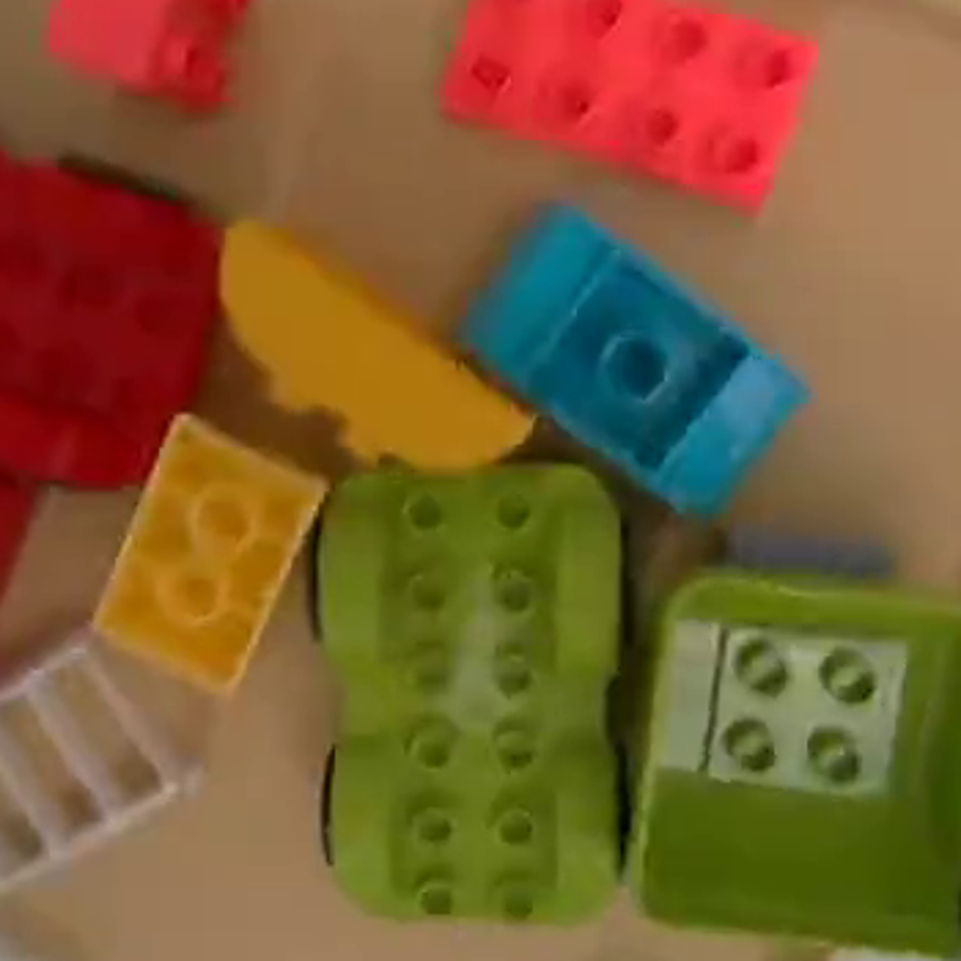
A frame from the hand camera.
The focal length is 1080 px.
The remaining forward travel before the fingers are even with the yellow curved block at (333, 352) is 11.6 centimeters.
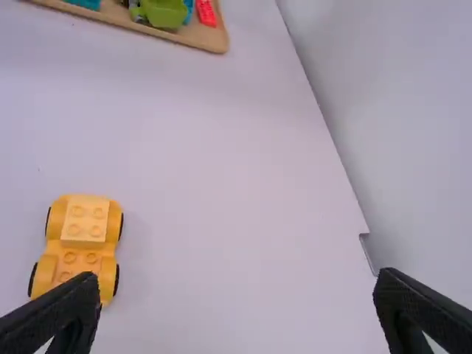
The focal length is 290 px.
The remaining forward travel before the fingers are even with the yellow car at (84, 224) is 12.1 centimeters.
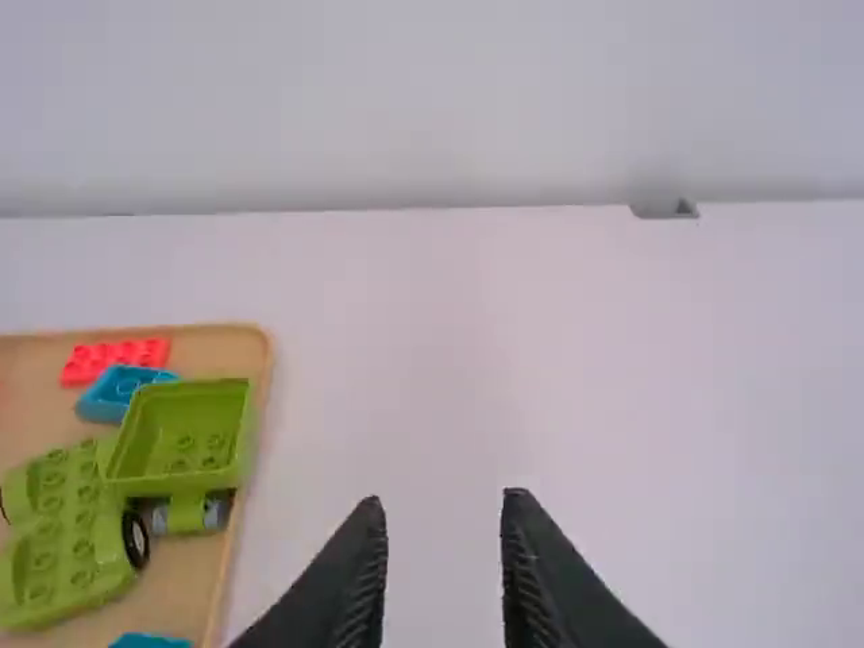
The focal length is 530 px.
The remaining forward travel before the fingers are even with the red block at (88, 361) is 24.4 centimeters.
